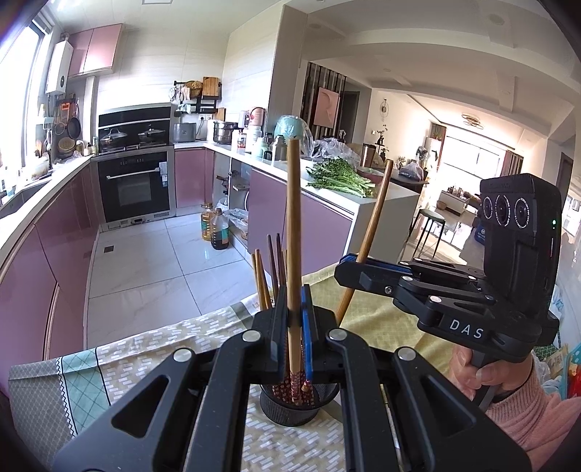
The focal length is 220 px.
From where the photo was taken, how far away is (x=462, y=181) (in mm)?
5092

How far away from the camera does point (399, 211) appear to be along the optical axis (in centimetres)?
101.1

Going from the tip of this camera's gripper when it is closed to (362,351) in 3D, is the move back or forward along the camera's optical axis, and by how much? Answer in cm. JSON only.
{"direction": "back", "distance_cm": 6.1}

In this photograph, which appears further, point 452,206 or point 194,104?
point 452,206

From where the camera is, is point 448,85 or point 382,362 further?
point 448,85

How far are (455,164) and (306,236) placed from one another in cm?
694.7

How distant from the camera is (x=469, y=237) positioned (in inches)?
125.95

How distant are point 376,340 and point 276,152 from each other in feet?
4.14

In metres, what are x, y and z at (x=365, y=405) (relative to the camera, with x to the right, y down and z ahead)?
(0.020, 0.047, 0.046)

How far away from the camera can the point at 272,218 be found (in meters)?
1.29

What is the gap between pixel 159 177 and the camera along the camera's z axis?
192.1 cm

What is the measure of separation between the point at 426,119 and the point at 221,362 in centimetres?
778.8

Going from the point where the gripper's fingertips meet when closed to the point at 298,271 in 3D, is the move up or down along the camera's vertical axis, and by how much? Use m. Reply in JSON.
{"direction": "up", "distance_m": 0.018}

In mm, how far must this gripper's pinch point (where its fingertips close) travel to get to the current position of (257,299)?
295

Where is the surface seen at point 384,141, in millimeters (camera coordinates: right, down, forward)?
(2107, -2150, 4545)

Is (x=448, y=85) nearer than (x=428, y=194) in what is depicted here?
Yes

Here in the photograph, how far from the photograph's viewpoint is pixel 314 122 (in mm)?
3376

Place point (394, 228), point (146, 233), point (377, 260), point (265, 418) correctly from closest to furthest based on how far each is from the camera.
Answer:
point (377, 260)
point (265, 418)
point (394, 228)
point (146, 233)

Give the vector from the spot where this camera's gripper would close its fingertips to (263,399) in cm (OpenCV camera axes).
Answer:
(-3.4, 16.2, 8.3)

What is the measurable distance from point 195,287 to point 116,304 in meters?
0.59

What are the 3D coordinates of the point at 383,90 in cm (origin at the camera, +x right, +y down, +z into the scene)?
(192.2, -305.8, 371.9)

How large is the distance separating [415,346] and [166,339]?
0.44 metres

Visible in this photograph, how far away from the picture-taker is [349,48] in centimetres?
208.3

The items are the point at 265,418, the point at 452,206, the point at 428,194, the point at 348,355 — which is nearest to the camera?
the point at 348,355

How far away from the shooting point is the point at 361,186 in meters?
0.86

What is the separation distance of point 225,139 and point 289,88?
757 millimetres

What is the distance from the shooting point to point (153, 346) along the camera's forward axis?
0.27 meters
